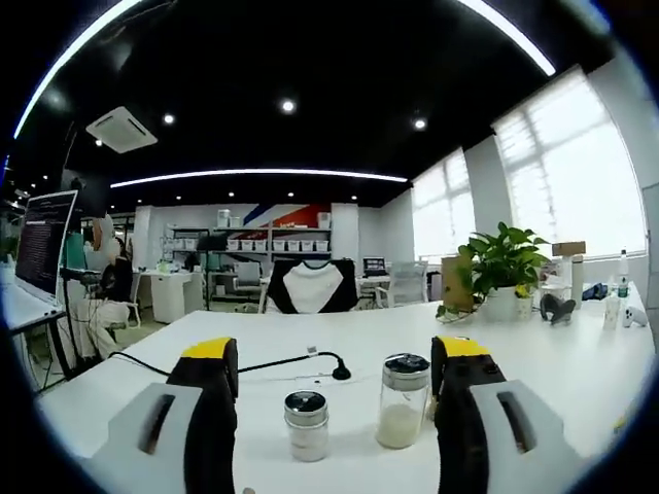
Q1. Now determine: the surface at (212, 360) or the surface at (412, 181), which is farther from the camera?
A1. the surface at (412, 181)

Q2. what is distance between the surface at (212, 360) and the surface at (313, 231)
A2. 5.00 m

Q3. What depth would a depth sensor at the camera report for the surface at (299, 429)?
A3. 0.15 m

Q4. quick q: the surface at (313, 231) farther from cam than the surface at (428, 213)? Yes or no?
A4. yes

